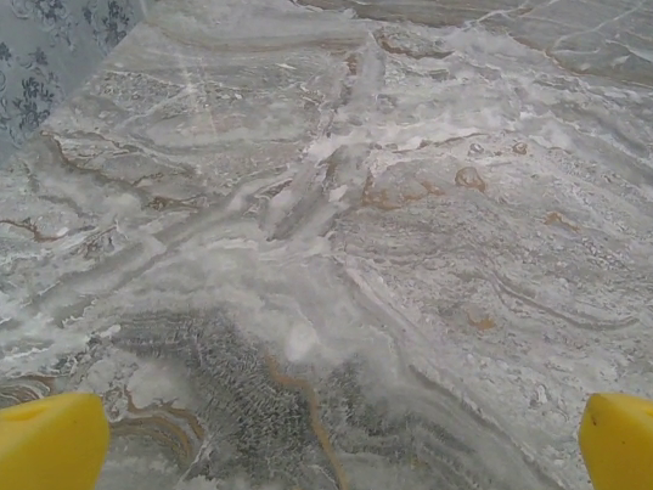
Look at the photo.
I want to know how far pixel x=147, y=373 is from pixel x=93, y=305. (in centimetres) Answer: 4.1 centimetres
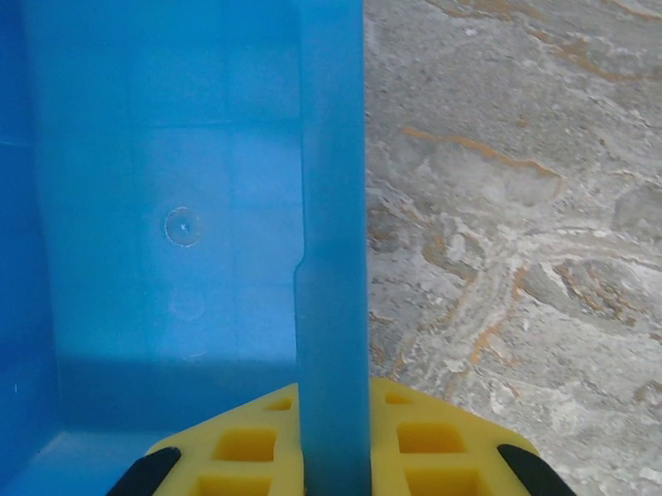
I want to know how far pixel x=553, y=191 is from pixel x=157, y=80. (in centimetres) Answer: 17.0 centimetres
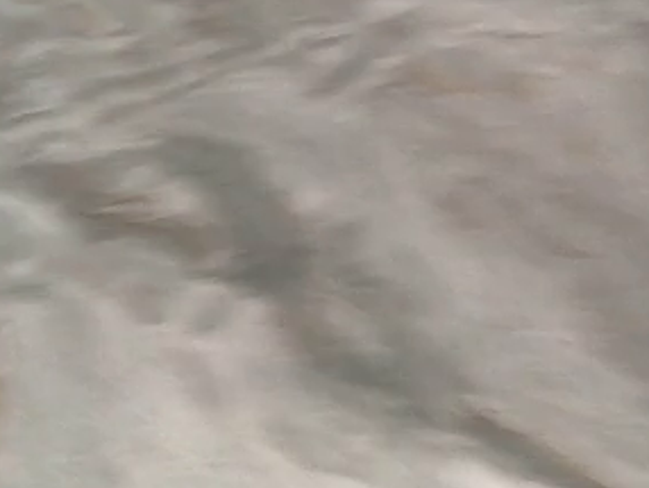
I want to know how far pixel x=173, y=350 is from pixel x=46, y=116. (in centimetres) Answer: 11.9 centimetres
